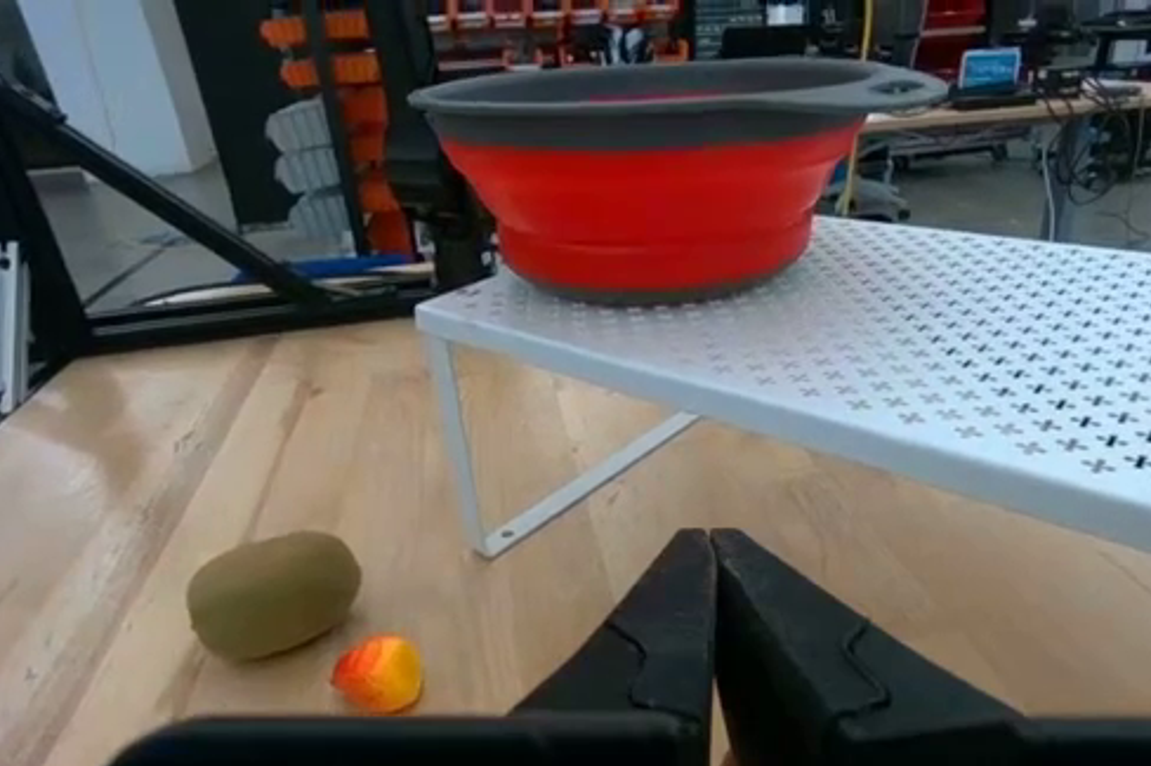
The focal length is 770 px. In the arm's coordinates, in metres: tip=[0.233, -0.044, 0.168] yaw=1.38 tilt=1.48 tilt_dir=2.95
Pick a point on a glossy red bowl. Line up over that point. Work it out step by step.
Glossy red bowl: at (645, 168)
Where the gripper would land: below the image
Offset right in the image ≈ -0.003 m
Offset up in the image ≈ 0.170 m
Image right, in the arm's axes = (cos(yaw), sin(yaw)) = (cos(1.38), sin(1.38)) = (0.190, 0.982)
Image up, in the arm's axes = (-sin(yaw), cos(yaw)) = (-0.982, 0.190)
Move = offset right × image right + offset up × image up = -0.003 × (0.190, 0.982) + 0.170 × (-0.982, 0.190) = (-0.168, 0.029) m
Target = tip + move = (0.233, -0.044) + (-0.168, 0.029) = (0.065, -0.015) m
Length of the move = √((-0.168)² + 0.029²) = 0.170 m
Lined up already (within 0.02 m)? 0.170 ≥ 0.02, so no
